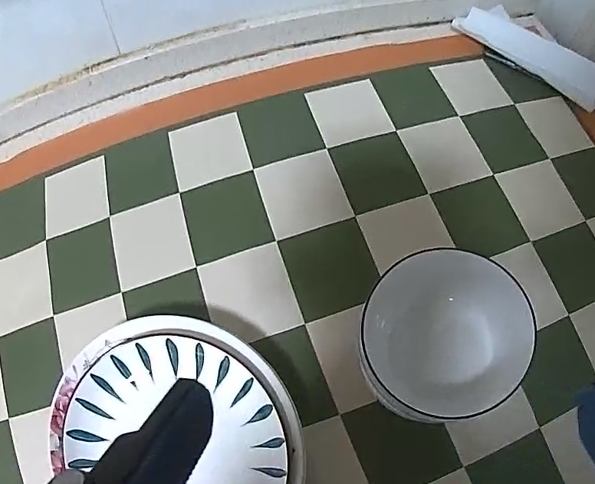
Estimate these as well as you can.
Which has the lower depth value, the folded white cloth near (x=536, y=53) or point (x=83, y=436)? Point (x=83, y=436) is nearer the lens.
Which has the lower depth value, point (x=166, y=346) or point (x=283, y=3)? Point (x=166, y=346) is nearer the lens.
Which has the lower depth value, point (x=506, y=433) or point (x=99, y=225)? Point (x=506, y=433) is nearer the lens.
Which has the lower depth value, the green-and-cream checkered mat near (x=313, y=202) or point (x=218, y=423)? Point (x=218, y=423) is nearer the lens.
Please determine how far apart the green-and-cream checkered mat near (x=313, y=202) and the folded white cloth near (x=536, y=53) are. About 33.9 centimetres.
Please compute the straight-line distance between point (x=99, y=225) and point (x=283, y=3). roughly 30.7 centimetres
